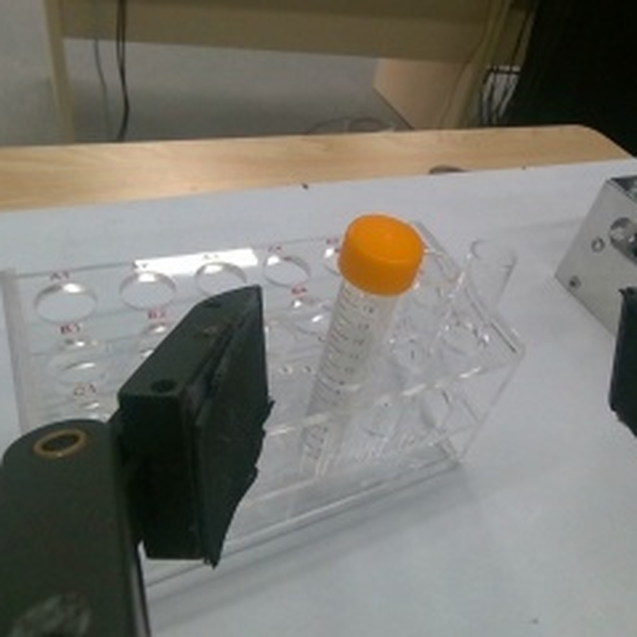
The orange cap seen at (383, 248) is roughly 2.0 cm across.
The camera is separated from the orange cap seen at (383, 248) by 14.4 cm.
